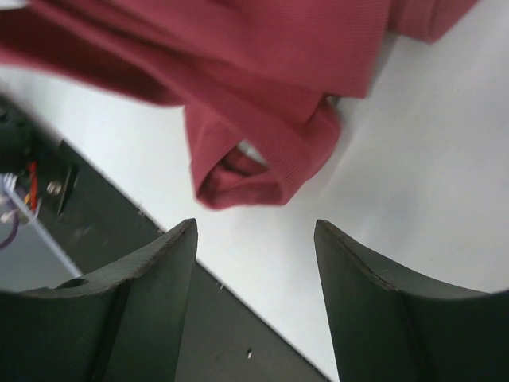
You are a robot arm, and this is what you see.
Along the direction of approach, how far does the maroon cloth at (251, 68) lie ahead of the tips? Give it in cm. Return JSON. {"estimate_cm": 6.4}
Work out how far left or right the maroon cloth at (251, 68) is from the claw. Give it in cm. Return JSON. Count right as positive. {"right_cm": -0.2}
